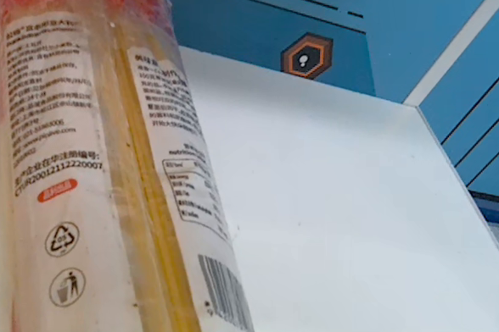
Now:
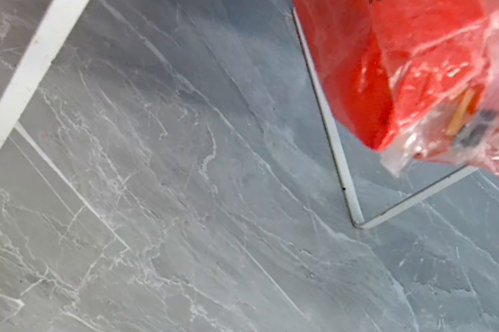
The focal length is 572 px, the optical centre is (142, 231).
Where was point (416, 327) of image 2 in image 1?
out of view
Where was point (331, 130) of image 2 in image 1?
out of view
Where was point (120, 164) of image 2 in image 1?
out of view
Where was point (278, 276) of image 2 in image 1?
out of view
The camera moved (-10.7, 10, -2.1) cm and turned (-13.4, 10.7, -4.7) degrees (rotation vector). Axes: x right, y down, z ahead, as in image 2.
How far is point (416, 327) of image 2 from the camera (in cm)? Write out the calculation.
Same point in image 1: out of view, so can't triangulate
Depth by eye ≈ 41.1 cm
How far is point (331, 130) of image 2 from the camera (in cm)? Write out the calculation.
Same point in image 1: out of view, so can't triangulate
Depth by eye ≈ 45.4 cm
